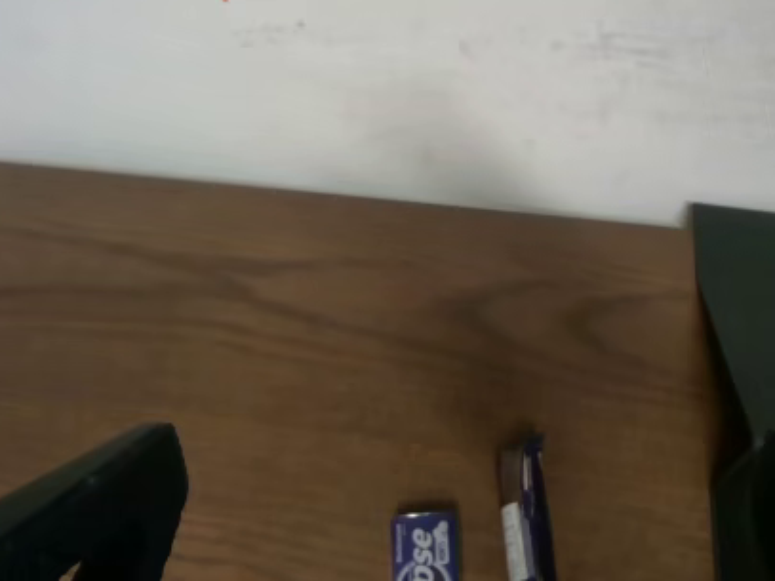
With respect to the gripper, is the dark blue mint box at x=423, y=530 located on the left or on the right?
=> left
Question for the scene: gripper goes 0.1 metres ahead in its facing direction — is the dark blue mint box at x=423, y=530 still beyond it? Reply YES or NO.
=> YES
